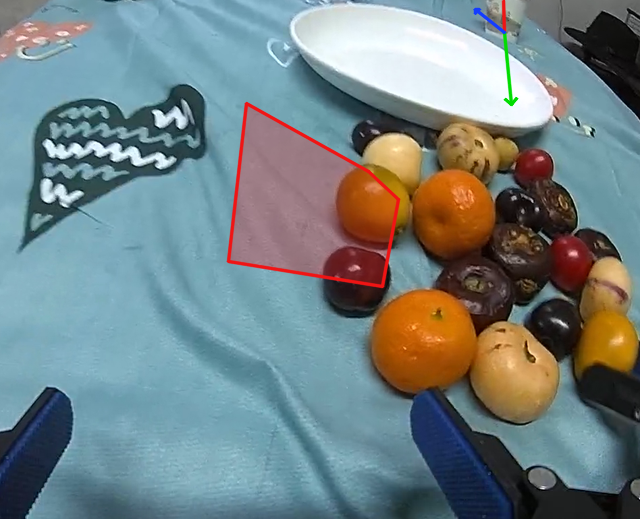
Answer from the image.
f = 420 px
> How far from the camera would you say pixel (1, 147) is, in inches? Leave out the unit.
9.2
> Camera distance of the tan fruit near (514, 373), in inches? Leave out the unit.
6.0
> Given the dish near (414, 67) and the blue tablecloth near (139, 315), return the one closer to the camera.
blue tablecloth
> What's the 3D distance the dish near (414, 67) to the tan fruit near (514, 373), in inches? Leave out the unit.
12.8
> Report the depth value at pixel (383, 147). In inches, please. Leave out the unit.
9.3
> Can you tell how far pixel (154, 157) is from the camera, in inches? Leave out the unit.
9.5
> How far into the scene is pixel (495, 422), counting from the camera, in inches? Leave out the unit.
6.3
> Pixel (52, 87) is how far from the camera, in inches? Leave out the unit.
11.4
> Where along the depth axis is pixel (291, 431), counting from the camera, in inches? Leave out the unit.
5.6
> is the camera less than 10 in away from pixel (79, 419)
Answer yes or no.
yes
